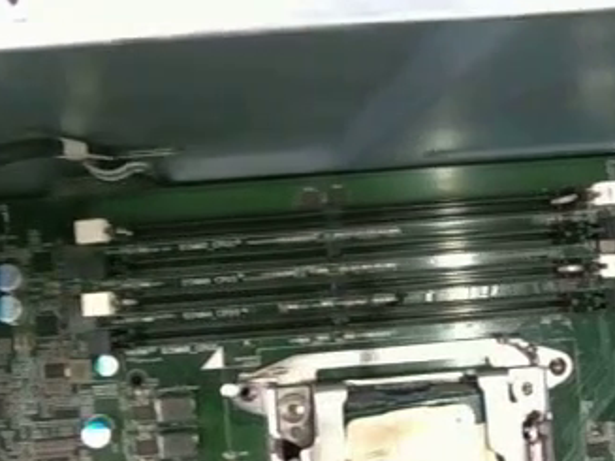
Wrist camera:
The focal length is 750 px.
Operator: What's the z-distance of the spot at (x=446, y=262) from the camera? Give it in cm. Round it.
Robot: 23 centimeters
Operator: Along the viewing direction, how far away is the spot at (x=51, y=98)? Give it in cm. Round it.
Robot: 14 centimeters
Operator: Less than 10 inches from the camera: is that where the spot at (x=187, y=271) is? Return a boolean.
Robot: true
